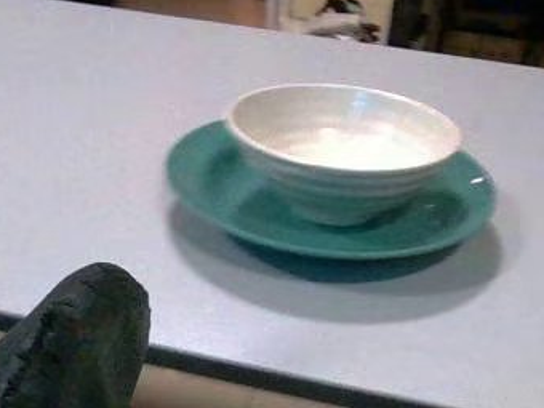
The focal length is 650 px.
Comparing how far the teal plate at [442, 216] and the surface at [125, 383] are from the camera, the nearer is the surface at [125, 383].
Comparing how far the surface at [388, 252] and the surface at [516, 240] are from the camera, the nearer is the surface at [388, 252].
Judging by eye, the surface at [332, 168] is 13.9in from the camera.
The surface at [383, 204] appears at a camera distance of 14.9in.
The camera is separated from the surface at [314, 269] by 15.0in.
